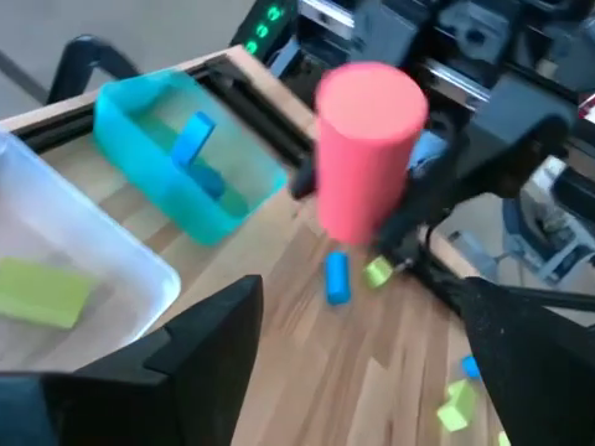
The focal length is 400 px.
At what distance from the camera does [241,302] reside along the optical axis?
3.42 inches

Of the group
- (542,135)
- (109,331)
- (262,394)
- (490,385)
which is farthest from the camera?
(262,394)

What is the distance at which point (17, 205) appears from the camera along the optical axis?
0.35 meters

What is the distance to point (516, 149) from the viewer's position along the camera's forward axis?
168mm

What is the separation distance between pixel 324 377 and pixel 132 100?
1.212ft

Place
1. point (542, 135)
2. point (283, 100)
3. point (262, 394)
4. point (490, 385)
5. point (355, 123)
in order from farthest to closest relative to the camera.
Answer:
point (283, 100) → point (262, 394) → point (542, 135) → point (355, 123) → point (490, 385)

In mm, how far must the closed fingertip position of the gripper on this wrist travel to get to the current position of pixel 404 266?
560

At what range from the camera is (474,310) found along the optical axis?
9.7 cm

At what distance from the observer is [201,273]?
42.6cm

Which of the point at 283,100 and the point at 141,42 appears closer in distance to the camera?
the point at 283,100

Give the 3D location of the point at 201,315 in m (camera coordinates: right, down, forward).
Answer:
(-0.019, 0.018, 0.081)

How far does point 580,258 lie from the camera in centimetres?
229.7

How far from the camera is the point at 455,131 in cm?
19.8

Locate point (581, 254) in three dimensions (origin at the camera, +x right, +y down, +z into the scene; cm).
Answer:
(174.8, 19.4, 230.1)

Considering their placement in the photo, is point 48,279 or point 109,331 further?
point 109,331

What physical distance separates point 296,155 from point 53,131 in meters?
0.34

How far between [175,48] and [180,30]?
0.20m

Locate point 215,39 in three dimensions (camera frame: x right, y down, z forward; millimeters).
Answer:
(-474, -1072, 2389)

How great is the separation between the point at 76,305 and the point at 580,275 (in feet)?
9.35

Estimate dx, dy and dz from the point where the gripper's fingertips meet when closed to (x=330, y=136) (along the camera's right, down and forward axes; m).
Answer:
(-0.010, -0.047, 0.017)

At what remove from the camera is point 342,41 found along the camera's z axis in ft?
0.67

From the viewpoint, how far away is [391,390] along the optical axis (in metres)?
0.48

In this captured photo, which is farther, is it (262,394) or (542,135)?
(262,394)

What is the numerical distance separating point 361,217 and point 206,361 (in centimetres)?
10.0

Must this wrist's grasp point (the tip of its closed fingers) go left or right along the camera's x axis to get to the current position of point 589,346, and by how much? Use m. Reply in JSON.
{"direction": "right", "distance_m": 0.031}

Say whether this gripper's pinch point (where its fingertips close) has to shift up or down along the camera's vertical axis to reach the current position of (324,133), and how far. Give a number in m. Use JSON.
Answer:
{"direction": "up", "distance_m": 0.049}

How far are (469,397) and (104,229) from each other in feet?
1.61
